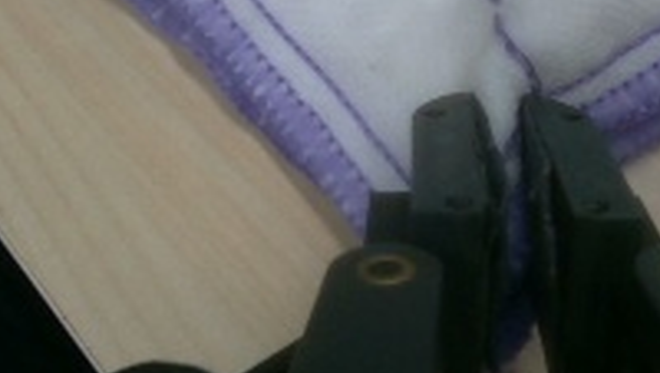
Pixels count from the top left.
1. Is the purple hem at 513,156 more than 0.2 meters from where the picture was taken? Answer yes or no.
no
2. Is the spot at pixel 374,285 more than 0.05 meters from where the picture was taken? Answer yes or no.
yes
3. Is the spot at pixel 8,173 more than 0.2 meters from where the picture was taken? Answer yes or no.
no
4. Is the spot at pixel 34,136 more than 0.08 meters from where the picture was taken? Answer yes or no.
yes
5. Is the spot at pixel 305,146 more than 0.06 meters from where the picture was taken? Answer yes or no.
yes
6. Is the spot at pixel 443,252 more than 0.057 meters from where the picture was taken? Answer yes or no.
yes
